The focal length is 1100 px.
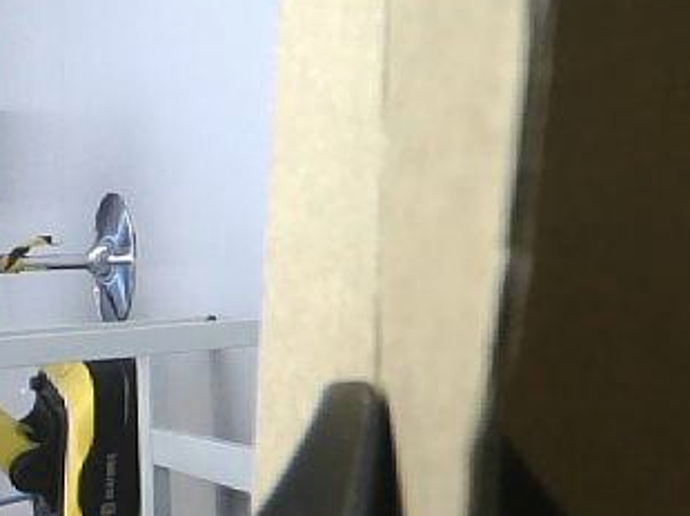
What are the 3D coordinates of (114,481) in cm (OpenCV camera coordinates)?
(-56.3, 54.6, 279.9)

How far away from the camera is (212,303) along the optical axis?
274.3cm

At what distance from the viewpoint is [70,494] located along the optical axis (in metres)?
2.771

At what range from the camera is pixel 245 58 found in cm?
257.9

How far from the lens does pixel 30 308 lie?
367.1 cm

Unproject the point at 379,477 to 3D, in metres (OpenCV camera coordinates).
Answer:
(0.003, 0.019, 0.097)

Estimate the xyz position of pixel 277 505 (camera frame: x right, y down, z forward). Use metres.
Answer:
(-0.005, 0.020, 0.091)

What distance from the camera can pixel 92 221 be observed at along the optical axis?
335.6 centimetres

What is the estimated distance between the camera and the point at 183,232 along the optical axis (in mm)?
2858

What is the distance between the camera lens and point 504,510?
0.290 ft

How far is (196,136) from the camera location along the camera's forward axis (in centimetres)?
278.7

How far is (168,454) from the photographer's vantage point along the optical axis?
277.3 cm
